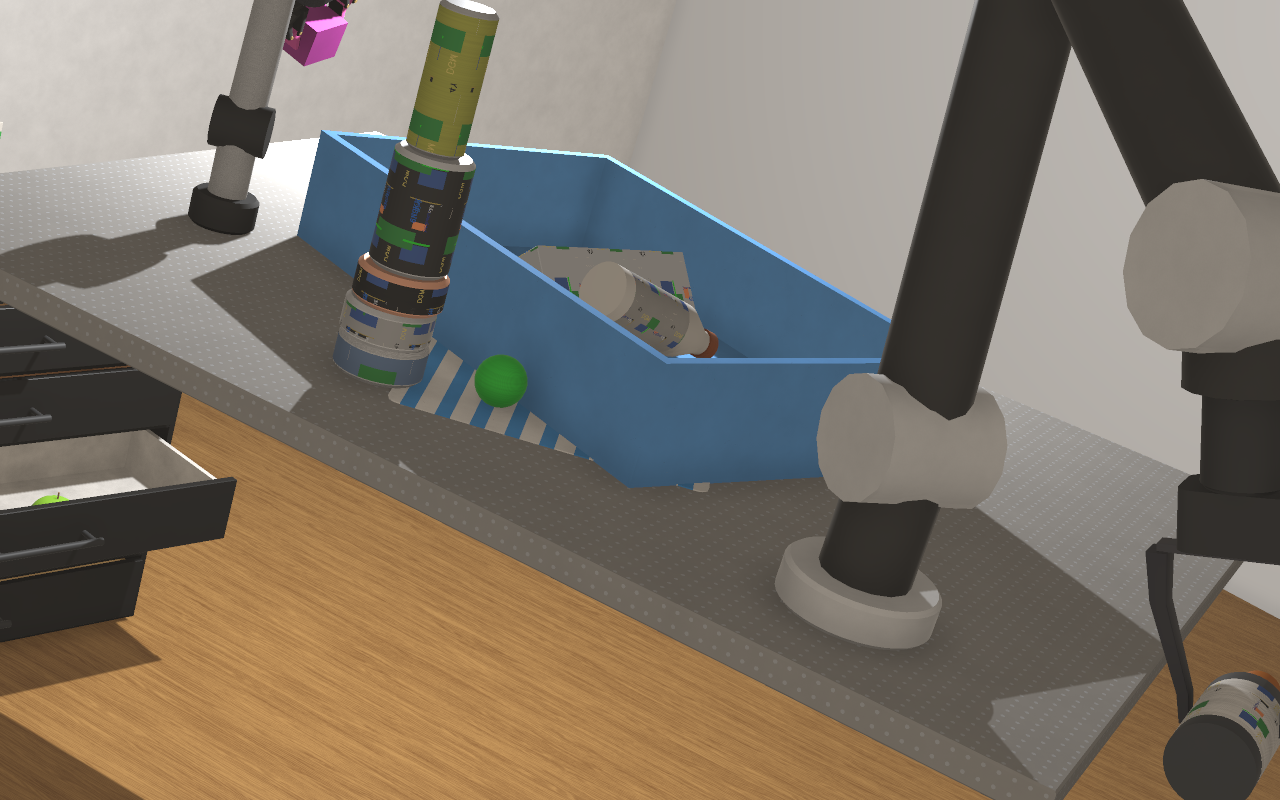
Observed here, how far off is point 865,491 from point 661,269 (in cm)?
61.5

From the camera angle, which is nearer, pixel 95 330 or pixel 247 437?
pixel 95 330

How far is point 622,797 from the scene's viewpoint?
3116mm

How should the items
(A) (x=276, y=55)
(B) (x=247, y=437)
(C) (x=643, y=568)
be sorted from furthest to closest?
(B) (x=247, y=437), (A) (x=276, y=55), (C) (x=643, y=568)

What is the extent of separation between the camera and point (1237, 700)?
1258 mm

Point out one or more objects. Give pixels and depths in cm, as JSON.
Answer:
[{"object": "bottle", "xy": [647, 311], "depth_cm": 188.3}]

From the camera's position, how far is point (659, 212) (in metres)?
2.305

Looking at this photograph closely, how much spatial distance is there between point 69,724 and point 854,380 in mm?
1705

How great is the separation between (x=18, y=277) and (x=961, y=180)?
86.6 cm

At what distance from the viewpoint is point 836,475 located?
5.208ft

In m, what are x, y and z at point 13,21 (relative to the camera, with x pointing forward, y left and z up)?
(4.104, 1.284, 0.776)

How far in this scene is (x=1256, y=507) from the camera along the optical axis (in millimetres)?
1228

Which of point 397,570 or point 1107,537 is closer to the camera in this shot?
point 1107,537

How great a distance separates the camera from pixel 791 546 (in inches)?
64.85

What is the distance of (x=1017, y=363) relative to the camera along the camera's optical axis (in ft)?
16.580

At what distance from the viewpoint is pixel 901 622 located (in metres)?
1.584

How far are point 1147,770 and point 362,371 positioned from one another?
7.778ft

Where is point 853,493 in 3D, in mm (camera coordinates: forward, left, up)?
(1566, -167, -73)
